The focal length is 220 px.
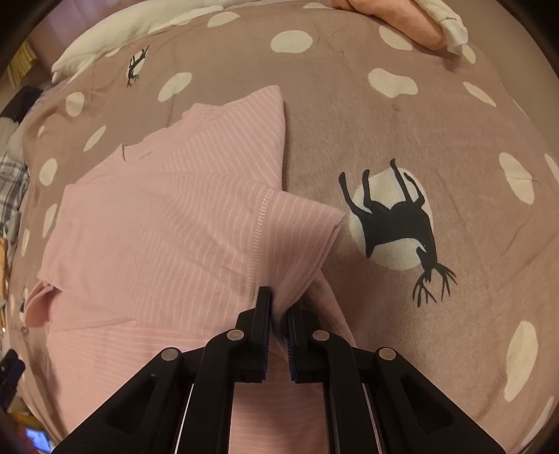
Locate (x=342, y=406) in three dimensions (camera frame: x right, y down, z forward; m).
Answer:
(0.018, 0.047, 0.046)

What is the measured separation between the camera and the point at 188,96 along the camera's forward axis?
236mm

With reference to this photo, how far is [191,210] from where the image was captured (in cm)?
14.5

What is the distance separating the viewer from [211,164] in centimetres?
15.4

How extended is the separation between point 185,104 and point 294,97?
0.151 m

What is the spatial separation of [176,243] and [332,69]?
268 millimetres

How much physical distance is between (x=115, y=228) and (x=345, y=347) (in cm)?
21.1

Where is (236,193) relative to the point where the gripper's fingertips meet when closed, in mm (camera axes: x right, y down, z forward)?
(-29, -66, 5)

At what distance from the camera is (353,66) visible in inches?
7.98

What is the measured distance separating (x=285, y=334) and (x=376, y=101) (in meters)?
0.228

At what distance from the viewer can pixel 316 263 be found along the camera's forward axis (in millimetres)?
112

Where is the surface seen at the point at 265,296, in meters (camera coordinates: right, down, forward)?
(-0.007, 0.028, 0.106)

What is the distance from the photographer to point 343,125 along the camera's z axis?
0.166 meters

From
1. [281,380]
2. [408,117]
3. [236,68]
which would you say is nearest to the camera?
[281,380]

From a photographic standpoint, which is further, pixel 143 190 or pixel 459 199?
pixel 143 190

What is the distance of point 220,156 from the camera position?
0.154 m

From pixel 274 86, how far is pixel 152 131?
0.173 meters

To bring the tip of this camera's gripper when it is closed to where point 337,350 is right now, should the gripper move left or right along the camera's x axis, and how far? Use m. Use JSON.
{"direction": "right", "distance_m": 0.020}

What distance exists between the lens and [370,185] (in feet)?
0.458

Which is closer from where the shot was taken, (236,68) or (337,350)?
(337,350)

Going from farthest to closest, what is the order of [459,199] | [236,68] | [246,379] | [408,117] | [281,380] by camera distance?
[236,68] → [408,117] → [459,199] → [281,380] → [246,379]

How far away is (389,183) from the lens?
13.6 cm

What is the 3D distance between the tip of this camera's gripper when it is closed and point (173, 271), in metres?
0.074

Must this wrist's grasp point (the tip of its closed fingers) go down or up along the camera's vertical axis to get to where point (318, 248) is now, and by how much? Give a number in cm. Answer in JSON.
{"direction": "up", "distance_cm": 3.2}

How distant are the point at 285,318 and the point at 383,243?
2.95 inches

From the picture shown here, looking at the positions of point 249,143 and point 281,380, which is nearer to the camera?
point 281,380

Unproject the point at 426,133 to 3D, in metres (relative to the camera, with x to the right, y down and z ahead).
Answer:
(0.140, -0.101, 0.151)
